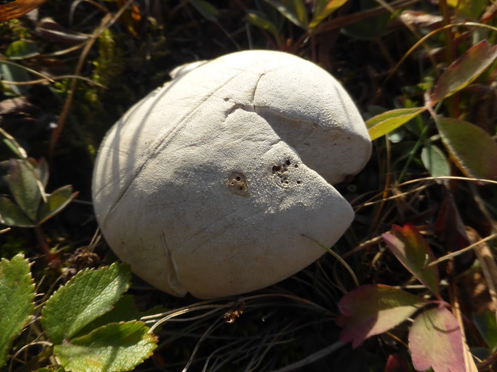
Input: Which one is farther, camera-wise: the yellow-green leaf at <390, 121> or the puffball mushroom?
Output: yellow-green leaf
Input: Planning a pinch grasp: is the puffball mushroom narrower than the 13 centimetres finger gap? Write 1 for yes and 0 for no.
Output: 1
